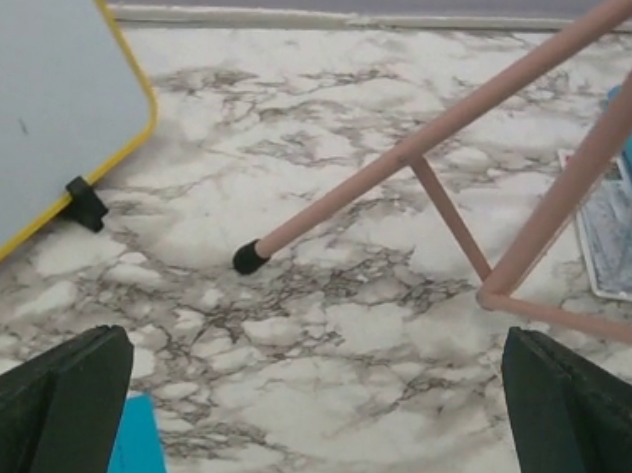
Prompt: Find which of the spot at pixel column 594, row 359 and the tripod legs at column 462, row 113 lies farther from the camera.
Response: the spot at pixel column 594, row 359

Prompt: How far back from the lens is the spot at pixel column 407, row 96, in cm?
Response: 64.2cm

Prompt: how far is the tripod legs at column 462, row 113 from the spot at pixel column 246, row 387 in real life
I need it in cm.
Response: 21.3cm

Prompt: Find the distance between the spot at pixel column 594, row 359 and the spot at pixel column 407, row 96. I need it in cm.
Response: 30.1cm

